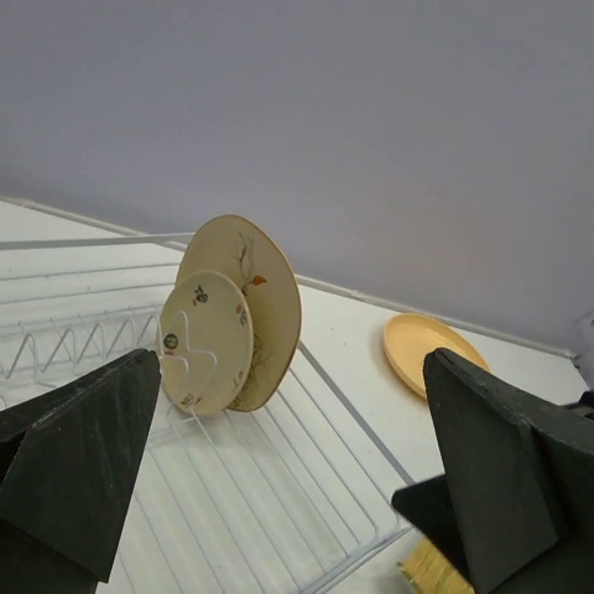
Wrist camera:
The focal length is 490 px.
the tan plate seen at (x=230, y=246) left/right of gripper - left
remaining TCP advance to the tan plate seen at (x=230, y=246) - 0.287 m
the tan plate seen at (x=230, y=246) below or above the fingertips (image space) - above
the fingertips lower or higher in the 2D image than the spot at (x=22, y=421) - higher
